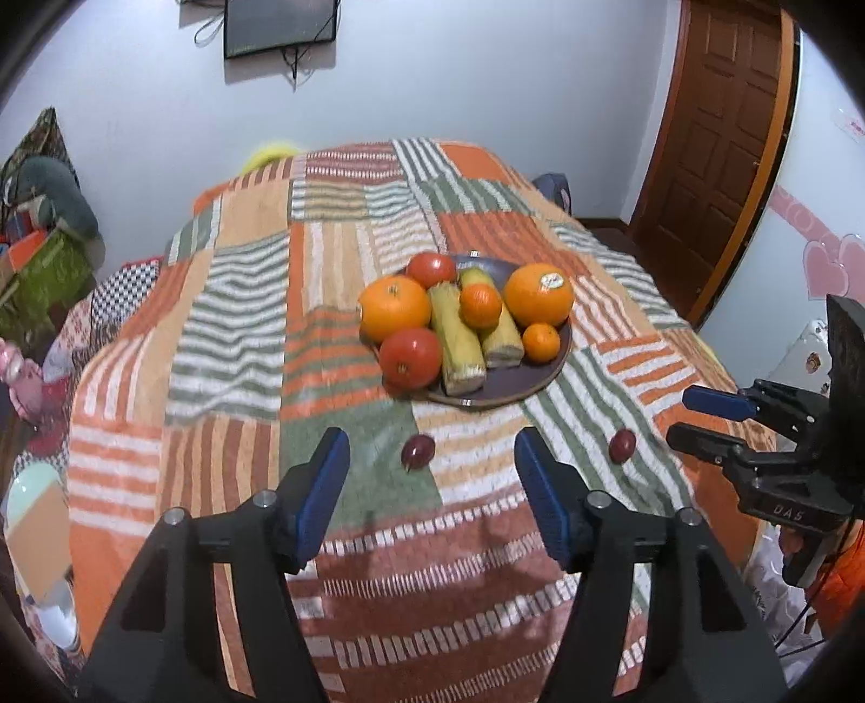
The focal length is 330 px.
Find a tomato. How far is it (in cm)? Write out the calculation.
Pixel: (410, 355)
Opposite edges: (381, 366), (441, 351)
Span in pixels = √((441 − 381)² + (366 − 351)²) = 62 px
Real span ≈ 4.6 cm
Depth = focal length × real span ÷ span in pixels = 330 × 4.6 ÷ 62 = 24.5 cm
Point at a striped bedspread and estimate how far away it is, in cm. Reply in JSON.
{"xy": [431, 594], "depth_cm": 15.3}
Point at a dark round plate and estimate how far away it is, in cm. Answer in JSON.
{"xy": [512, 384], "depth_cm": 27.1}
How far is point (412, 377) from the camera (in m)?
0.24
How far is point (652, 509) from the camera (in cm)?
18.3
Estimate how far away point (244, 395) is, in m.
0.25
